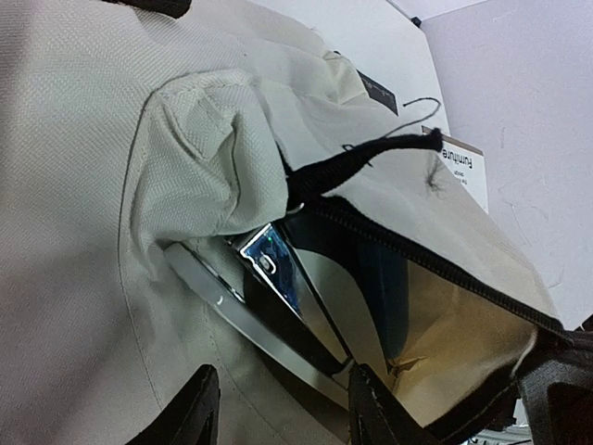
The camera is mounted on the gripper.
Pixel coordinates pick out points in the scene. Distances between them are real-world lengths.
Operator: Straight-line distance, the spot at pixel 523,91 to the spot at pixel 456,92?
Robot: 15.0 cm
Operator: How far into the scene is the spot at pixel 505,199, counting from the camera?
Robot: 54.9 cm
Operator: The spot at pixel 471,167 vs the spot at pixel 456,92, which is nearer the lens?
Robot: The spot at pixel 471,167
